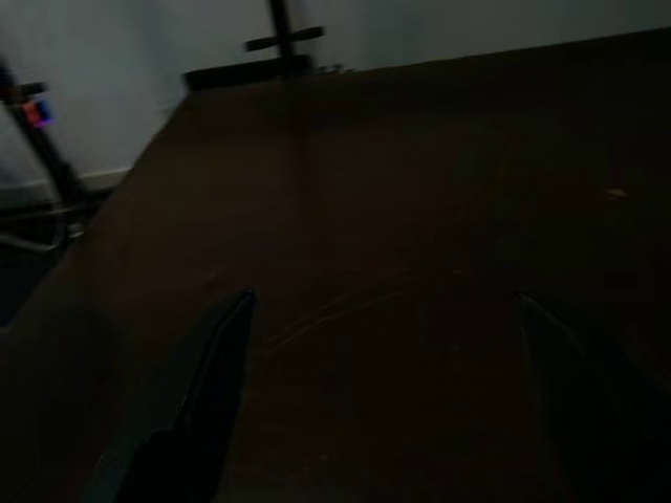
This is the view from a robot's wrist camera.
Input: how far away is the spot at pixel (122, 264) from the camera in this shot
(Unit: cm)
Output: I'd estimate 31.6 centimetres.
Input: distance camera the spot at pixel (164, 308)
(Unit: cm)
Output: I'd say 27.4 centimetres.
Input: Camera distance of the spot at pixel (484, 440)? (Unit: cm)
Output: The spot at pixel (484, 440) sits about 18.3 centimetres away.
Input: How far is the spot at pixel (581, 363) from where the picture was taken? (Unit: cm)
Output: Estimated at 8.0 centimetres.
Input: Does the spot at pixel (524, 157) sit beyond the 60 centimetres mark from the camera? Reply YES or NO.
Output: NO.
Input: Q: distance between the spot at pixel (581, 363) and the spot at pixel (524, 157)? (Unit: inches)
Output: Looks like 12.8 inches.
